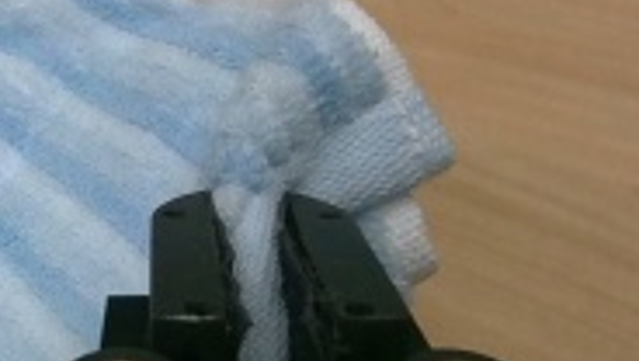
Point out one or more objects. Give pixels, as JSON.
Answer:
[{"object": "towel", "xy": [19, 171]}]

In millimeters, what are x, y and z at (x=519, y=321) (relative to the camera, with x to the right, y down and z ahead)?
(47, 34, 192)

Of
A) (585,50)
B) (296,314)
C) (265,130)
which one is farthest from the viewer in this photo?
(585,50)

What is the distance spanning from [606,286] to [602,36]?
0.320 ft

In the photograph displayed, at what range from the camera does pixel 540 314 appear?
0.634 ft

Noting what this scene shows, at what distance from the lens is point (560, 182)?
22.1 cm

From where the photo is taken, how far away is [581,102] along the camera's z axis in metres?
0.242

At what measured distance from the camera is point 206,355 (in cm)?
7.6

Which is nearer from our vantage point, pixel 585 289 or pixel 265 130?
pixel 265 130

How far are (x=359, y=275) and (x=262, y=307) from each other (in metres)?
0.014

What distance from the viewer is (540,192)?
0.218m

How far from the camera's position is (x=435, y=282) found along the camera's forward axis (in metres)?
0.198

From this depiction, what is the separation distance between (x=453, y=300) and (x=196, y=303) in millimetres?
126

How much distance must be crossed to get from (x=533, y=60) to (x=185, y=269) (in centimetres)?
19.3

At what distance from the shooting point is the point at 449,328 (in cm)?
19.0

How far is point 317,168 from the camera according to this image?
115 millimetres

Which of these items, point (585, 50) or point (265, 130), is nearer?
point (265, 130)

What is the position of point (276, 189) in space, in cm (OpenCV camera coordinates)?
(-0.7, 0.1, 10.8)
